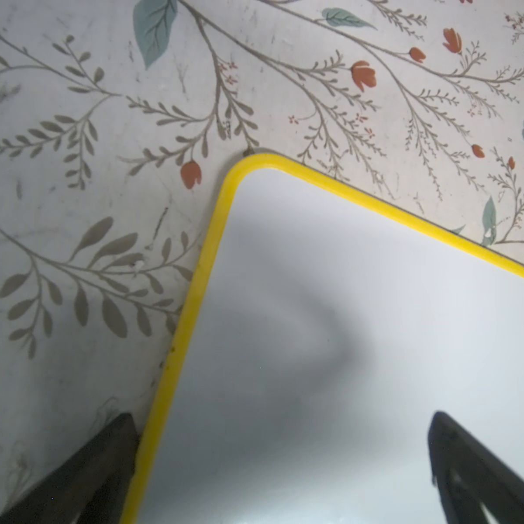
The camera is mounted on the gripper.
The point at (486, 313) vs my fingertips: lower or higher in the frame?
Higher.
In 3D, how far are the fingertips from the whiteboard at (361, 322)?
~5.6 cm.
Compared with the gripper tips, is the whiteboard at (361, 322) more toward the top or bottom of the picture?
Top.
